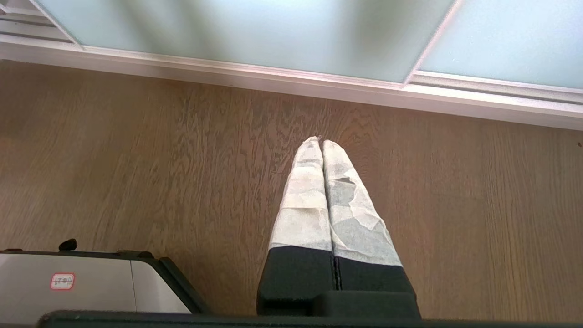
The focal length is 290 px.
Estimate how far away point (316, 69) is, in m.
0.70
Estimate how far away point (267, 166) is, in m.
0.74
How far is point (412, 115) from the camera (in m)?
0.78
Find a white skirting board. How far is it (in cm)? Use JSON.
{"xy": [446, 100], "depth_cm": 73.0}
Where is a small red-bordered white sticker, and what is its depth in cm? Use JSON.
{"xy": [63, 278], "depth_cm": 42.4}
